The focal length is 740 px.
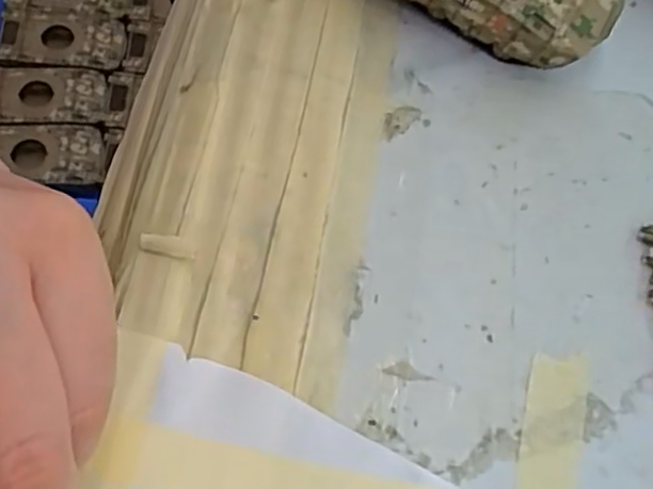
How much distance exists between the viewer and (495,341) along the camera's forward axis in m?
0.209

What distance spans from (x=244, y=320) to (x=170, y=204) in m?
0.039

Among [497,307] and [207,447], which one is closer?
[207,447]

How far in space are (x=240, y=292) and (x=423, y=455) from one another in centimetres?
6.1

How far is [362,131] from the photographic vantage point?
0.228m

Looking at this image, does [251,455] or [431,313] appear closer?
[251,455]

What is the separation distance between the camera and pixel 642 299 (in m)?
0.221

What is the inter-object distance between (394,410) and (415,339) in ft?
0.067

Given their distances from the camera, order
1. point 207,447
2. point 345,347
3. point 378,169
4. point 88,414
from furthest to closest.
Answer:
point 378,169 → point 345,347 → point 207,447 → point 88,414

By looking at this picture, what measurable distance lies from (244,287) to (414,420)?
0.055 metres

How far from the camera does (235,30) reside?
0.233 m

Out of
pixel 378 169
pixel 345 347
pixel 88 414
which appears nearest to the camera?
pixel 88 414

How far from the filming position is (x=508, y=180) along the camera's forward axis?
0.231m

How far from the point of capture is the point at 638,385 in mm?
210

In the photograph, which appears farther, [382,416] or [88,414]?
[382,416]

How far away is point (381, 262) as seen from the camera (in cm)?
21.3

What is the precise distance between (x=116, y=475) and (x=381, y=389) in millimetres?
70

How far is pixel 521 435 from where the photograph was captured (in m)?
0.199

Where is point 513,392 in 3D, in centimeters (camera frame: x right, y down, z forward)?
(4.8, 3.8, 20.4)

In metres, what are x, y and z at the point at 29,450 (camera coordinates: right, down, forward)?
(-0.047, 0.033, 0.116)

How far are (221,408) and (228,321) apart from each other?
0.023 metres

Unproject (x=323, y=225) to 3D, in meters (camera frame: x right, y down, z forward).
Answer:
(-0.001, -0.006, 0.211)

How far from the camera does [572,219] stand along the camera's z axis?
0.229 m
